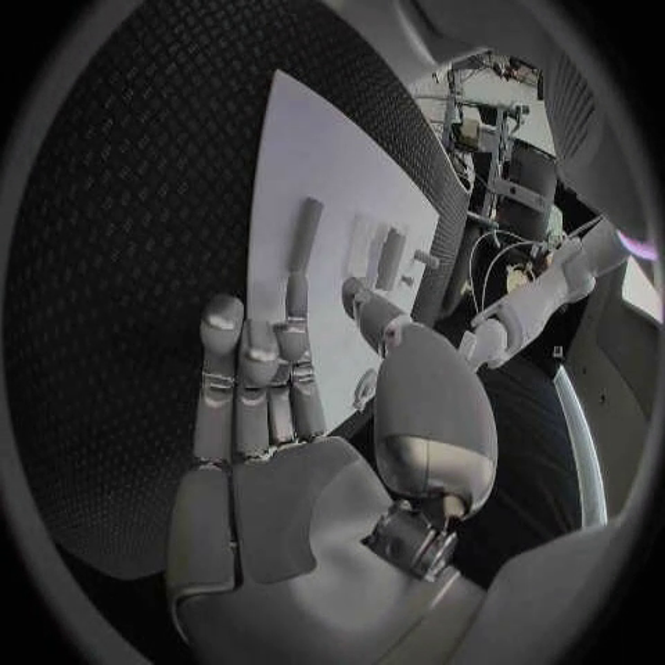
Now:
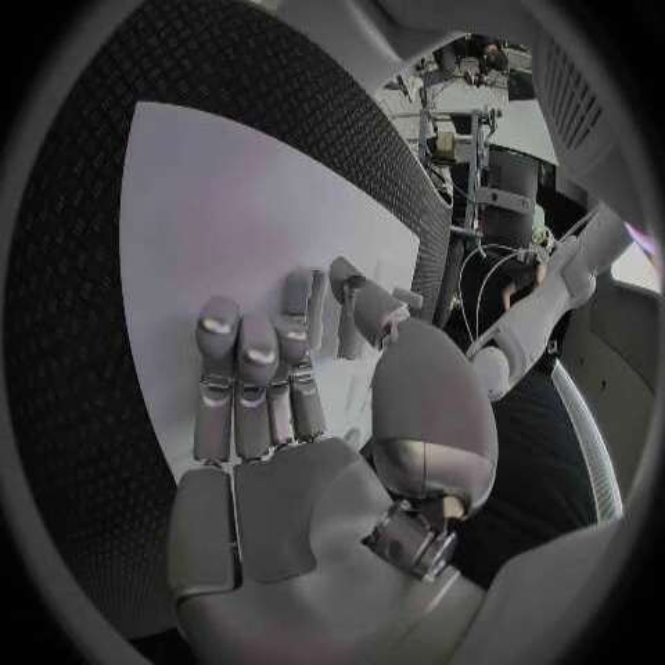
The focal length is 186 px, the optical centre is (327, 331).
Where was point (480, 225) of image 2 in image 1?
[497, 215]
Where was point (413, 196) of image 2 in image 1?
[435, 176]
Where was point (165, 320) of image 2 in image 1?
[276, 224]
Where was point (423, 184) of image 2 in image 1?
[444, 168]
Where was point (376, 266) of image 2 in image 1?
[404, 228]
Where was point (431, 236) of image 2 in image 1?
[449, 216]
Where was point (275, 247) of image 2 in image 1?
[346, 195]
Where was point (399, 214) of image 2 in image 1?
[424, 190]
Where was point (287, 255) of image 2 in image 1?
[352, 203]
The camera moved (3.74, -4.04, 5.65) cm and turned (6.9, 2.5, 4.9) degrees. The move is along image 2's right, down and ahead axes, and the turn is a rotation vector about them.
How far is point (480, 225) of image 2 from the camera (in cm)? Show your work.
Same point in image 1: (497, 215)
Lens distortion: too large to triangulate
Estimated depth ≈ 90.8 cm
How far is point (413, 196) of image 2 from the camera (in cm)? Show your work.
Same point in image 1: (435, 176)
Lens distortion: too large to triangulate
Estimated depth ≈ 25.7 cm
